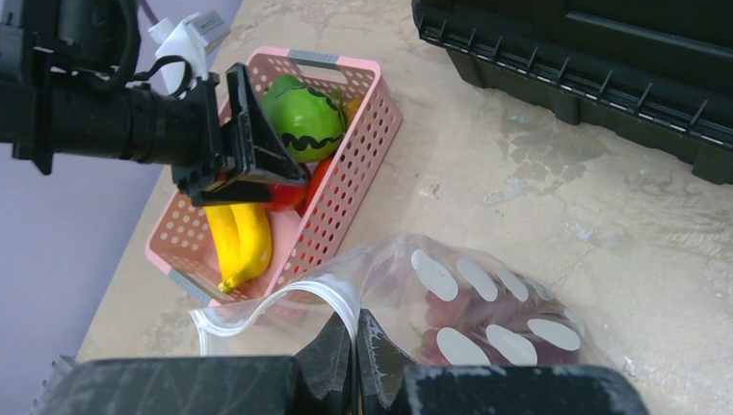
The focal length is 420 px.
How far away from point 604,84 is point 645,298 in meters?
0.170

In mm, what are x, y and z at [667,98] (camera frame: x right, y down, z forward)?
(184, -66, 257)

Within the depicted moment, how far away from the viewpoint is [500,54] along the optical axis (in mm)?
330

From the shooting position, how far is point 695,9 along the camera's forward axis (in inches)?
8.31

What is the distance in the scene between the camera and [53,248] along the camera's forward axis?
595mm

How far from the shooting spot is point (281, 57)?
483 millimetres

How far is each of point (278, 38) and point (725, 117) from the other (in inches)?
23.04

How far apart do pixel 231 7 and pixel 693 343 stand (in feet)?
2.630

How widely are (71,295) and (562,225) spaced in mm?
686

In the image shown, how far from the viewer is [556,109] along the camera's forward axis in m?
0.383

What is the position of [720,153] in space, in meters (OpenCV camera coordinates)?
(0.238, -0.036, 0.283)

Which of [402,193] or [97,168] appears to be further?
[97,168]

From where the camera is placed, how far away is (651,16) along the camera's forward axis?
0.231 m

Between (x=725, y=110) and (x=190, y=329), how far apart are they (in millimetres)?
564

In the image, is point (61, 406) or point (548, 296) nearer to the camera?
point (61, 406)

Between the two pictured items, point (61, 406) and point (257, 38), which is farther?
point (257, 38)

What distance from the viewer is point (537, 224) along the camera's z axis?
38.0 cm

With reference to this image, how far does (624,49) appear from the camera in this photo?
0.258m

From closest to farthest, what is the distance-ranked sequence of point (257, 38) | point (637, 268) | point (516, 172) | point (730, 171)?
point (730, 171) < point (637, 268) < point (516, 172) < point (257, 38)

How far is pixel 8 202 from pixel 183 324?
0.285 metres

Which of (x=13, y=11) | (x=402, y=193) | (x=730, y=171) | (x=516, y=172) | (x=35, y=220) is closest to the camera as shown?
(x=13, y=11)

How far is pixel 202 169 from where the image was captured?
1.140 feet

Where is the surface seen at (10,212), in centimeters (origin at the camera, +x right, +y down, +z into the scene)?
(-47.7, 0.6, 54.4)
